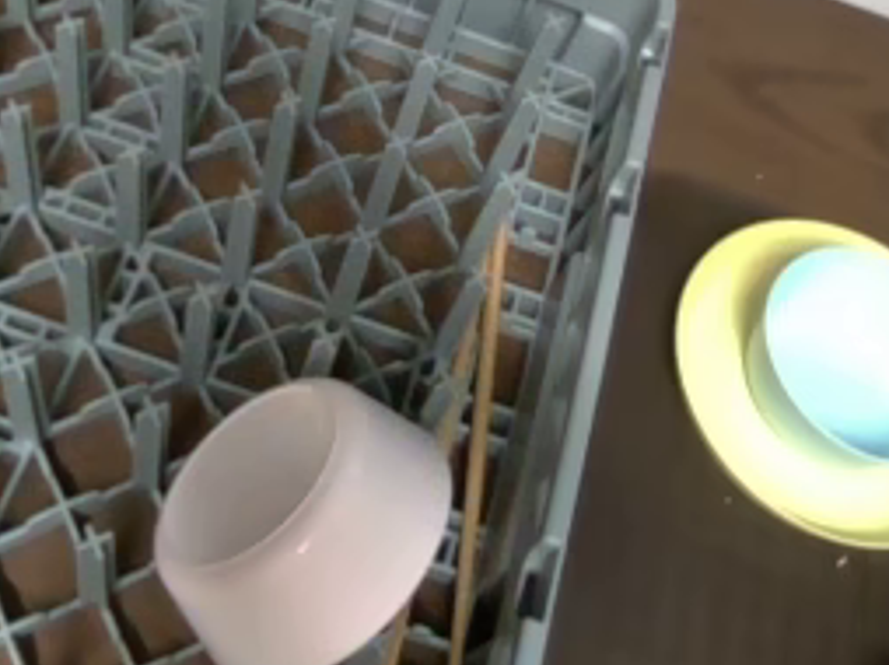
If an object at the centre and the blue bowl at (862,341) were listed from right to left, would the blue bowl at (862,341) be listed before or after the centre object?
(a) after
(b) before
(b) before
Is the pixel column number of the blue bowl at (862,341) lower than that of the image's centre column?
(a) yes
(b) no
(b) no
